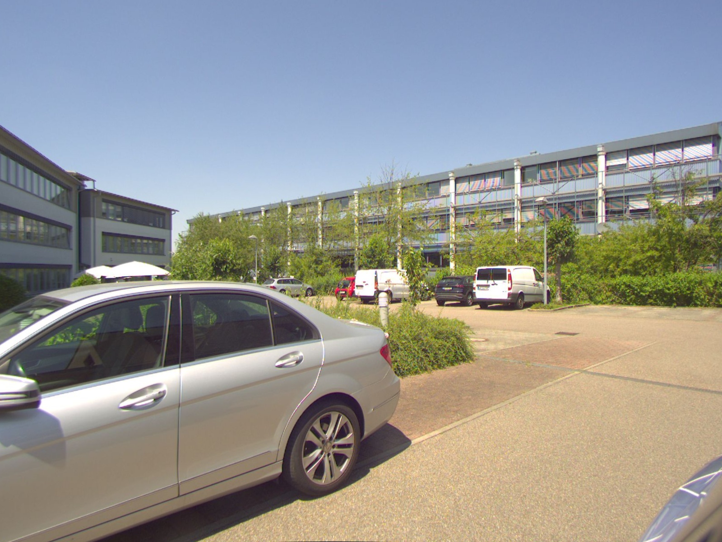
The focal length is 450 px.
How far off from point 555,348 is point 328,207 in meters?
37.4

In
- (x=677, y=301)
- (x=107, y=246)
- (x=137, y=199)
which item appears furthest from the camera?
(x=137, y=199)

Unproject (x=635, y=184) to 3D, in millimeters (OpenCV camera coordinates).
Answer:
(18370, -5568, 31228)

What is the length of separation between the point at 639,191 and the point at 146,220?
47850 millimetres

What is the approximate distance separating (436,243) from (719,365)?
3466 cm

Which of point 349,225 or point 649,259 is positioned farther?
point 349,225

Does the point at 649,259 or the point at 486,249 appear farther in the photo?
the point at 486,249

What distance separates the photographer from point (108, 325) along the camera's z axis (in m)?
3.43

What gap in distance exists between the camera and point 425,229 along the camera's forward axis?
39.4 meters

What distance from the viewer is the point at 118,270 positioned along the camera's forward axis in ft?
79.3

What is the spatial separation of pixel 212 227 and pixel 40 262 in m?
18.5

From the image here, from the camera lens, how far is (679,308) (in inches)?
724

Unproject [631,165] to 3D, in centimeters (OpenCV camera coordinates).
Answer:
(1823, -689, 3145)

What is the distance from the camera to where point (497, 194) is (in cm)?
3794

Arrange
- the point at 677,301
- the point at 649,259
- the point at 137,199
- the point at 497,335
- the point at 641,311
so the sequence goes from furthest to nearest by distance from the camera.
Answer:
the point at 137,199 > the point at 649,259 > the point at 677,301 > the point at 641,311 > the point at 497,335

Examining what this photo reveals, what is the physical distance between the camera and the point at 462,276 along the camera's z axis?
2238 centimetres

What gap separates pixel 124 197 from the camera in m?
46.1

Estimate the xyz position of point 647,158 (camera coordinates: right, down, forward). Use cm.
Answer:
(1890, -719, 3079)

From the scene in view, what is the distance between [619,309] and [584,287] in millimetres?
4691

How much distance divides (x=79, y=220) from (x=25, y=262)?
15.2 meters

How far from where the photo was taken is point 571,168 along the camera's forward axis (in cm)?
3404

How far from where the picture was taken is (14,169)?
85.7ft

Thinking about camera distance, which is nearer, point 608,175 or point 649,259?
point 649,259
